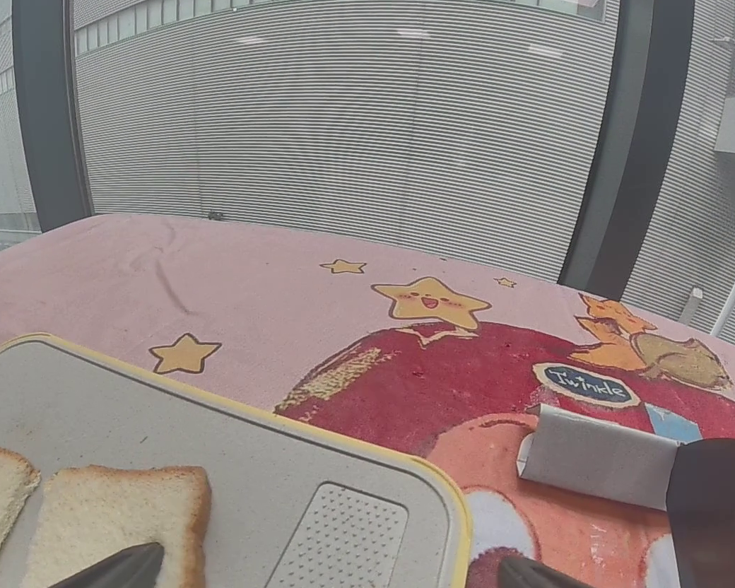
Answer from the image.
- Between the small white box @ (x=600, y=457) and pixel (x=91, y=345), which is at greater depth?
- Pixel (x=91, y=345) is more distant.
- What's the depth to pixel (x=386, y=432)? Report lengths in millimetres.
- Maybe 143 mm.
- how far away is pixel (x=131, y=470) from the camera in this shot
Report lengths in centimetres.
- I'd estimate 9.4 cm.
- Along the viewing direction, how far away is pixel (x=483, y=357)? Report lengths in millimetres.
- The camera is 205 mm from pixel (x=483, y=357).
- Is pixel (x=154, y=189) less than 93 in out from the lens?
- Yes.
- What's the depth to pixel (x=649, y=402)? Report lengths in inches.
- 7.3 in.
